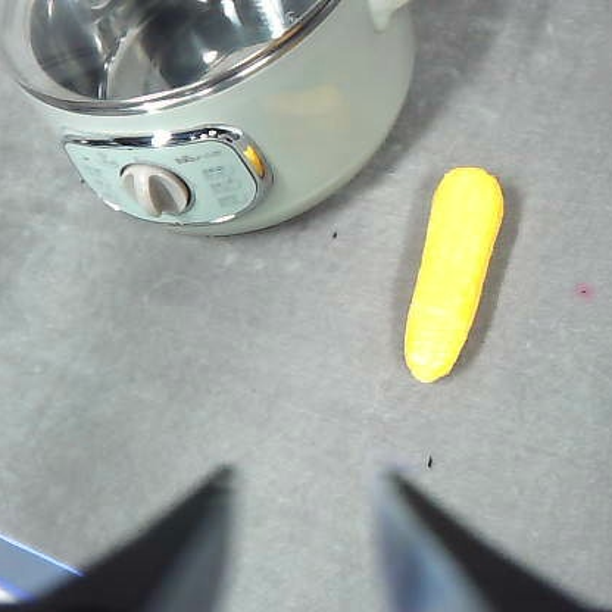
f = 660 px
I need to center on the corn at (453,292). Shift left or right?
[1] right [2] left
1

by how far is the pot at (218,141) above or below the gripper axis in the wrist cam image
[1] down by 5 cm [2] up by 5 cm
2

Does reaching the pot at (218,141) mean moving the hand left or right?
[1] left [2] right
1

How deep is the corn at (453,292) relative to the fingertips, in the gripper's pointing direction?
[1] 38 cm [2] 15 cm [3] 62 cm [4] 24 cm
4

How far must the end effector move forward until its tips are level with the pot at (218,141)?
[1] 47 cm [2] 25 cm
2

